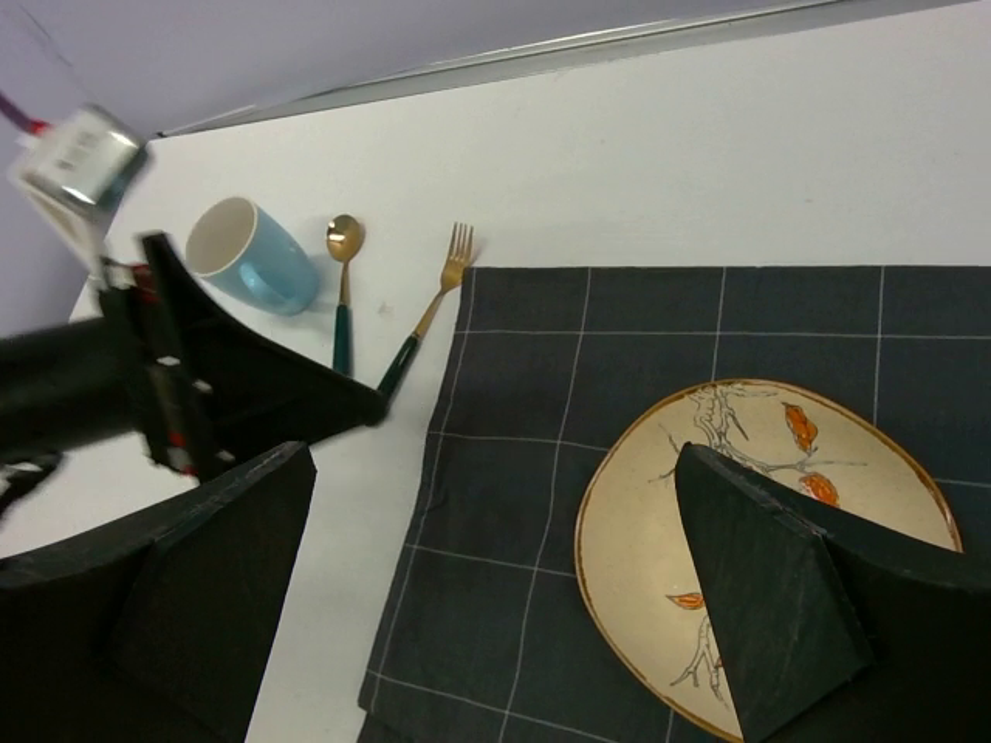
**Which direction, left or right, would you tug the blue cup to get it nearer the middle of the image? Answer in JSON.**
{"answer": "right"}

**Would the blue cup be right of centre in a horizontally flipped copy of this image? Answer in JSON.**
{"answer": "yes"}

